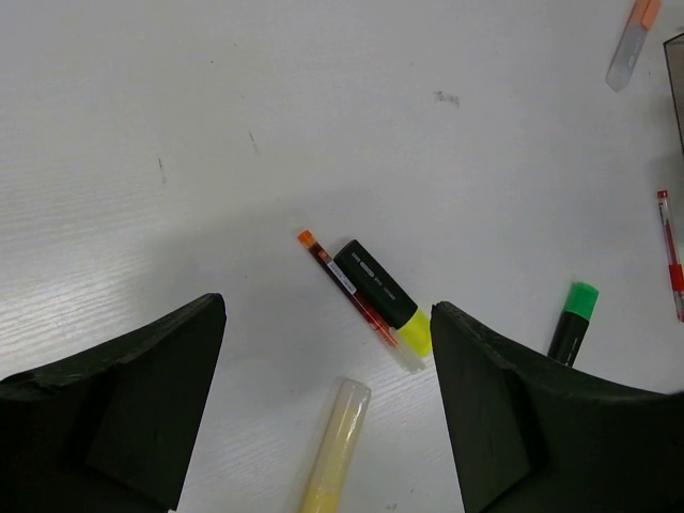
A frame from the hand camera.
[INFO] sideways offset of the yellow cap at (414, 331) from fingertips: right 60 millimetres
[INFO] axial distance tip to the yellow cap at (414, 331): 81 millimetres
